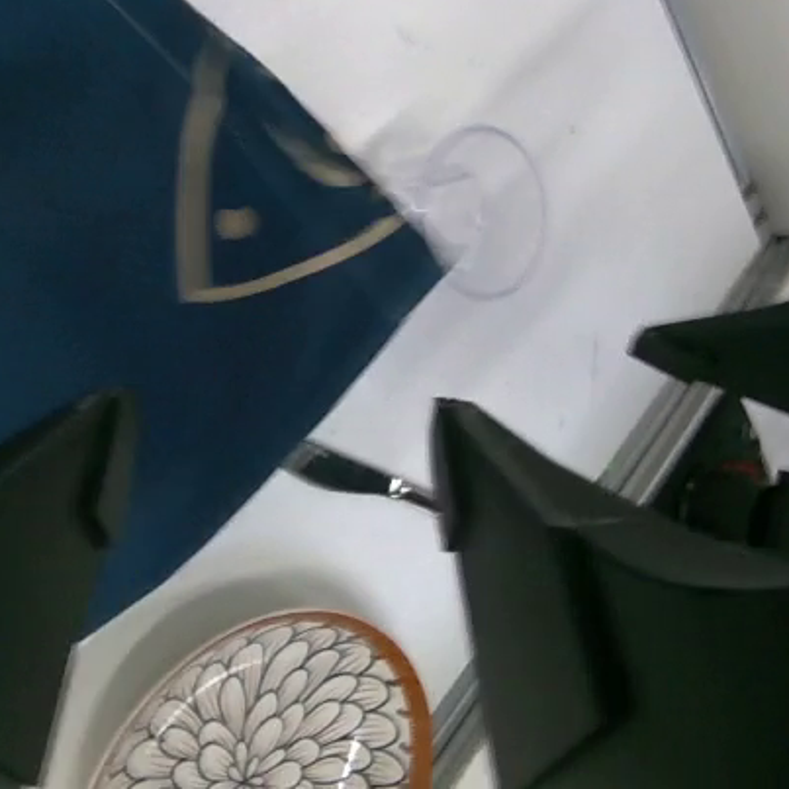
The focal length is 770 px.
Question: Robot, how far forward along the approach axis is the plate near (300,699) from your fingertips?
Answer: Approx. 26 mm

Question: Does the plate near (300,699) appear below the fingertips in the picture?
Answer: Yes

